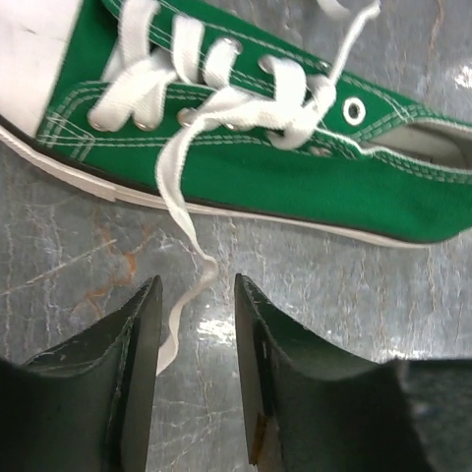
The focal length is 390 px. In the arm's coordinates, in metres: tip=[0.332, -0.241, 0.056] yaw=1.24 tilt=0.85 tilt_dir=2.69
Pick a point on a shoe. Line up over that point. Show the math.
Shoe: pixel (101, 88)
Spot straight below the gripper: (186, 271)
Gap right in the image ≈ -0.036 m
Gap up in the image ≈ 0.073 m
Image right, in the arm's axes = (cos(yaw), sin(yaw)) = (cos(1.24), sin(1.24)) = (0.325, 0.946)
Image up, in the arm's axes = (-sin(yaw), cos(yaw)) = (-0.946, 0.325)
Move = gap right × image right + gap up × image up = -0.036 × (0.325, 0.946) + 0.073 × (-0.946, 0.325) = (-0.081, -0.010) m
Goal = tip + move = (0.332, -0.241) + (-0.081, -0.010) = (0.251, -0.251) m
Length of the move = √((-0.081)² + (-0.010)²) = 0.082 m
Lined up to begin with (within 0.02 m)? 0.082 ≥ 0.02, so no
